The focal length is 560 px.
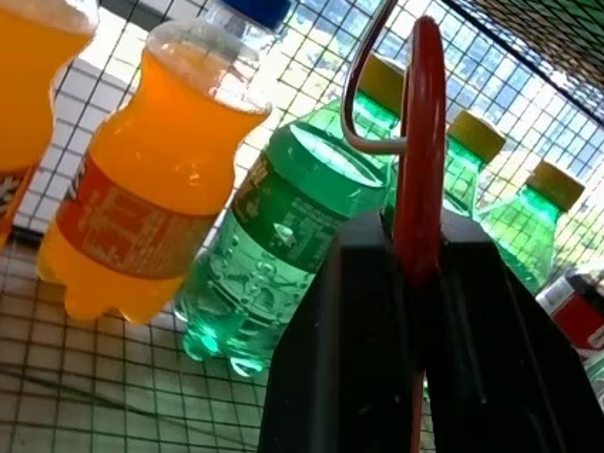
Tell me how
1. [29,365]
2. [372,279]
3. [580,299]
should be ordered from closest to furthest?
[372,279], [29,365], [580,299]

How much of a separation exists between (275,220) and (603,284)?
0.785 feet

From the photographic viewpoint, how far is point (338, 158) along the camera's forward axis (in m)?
0.234

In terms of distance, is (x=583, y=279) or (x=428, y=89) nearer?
(x=428, y=89)

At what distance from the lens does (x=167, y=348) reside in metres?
0.267

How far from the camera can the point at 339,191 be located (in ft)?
0.759

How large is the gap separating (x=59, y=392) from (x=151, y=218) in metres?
0.072

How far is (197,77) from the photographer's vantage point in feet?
0.716

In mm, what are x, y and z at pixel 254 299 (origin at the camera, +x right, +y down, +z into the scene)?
(-20, 32, 251)

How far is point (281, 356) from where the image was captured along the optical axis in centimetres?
6.9

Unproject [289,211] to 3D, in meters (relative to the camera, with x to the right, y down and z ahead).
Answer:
(-0.005, -0.006, 0.235)

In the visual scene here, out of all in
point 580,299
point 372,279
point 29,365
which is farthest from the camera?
point 580,299

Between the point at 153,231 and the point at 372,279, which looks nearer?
the point at 372,279

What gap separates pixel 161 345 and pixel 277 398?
0.212m

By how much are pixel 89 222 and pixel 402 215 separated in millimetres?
185

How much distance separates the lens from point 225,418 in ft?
0.828

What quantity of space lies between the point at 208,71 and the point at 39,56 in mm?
59

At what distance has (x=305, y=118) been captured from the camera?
24.5 centimetres

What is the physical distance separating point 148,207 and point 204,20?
0.255ft

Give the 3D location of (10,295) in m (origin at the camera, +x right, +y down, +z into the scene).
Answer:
(-0.120, 0.028, 0.244)

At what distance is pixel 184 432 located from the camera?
23.5 cm

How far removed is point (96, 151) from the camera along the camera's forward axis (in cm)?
23.1

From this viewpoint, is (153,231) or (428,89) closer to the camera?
(428,89)
